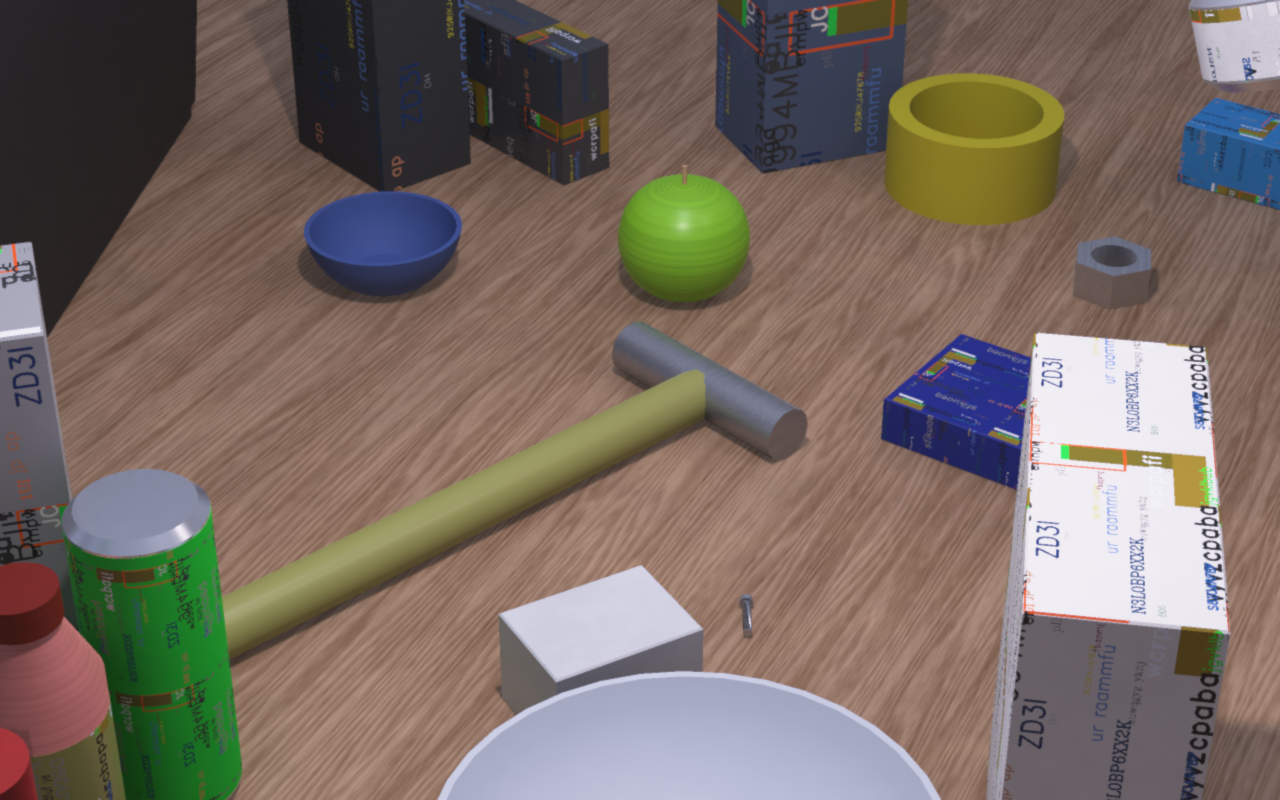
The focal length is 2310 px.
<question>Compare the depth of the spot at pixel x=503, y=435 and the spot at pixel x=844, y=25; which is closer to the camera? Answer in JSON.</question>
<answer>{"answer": "spot at pixel x=503, y=435"}</answer>
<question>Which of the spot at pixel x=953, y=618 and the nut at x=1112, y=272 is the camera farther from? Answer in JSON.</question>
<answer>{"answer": "nut at x=1112, y=272"}</answer>
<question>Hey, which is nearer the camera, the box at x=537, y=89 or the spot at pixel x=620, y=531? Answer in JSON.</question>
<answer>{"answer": "spot at pixel x=620, y=531"}</answer>
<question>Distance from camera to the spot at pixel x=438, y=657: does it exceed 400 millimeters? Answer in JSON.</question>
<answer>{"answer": true}</answer>
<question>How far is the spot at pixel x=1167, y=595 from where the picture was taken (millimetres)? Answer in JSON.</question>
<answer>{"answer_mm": 685}</answer>
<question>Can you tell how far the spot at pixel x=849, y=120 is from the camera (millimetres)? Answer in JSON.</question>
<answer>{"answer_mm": 1353}</answer>
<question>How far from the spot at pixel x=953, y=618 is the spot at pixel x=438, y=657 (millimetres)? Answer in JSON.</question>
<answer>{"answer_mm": 221}</answer>
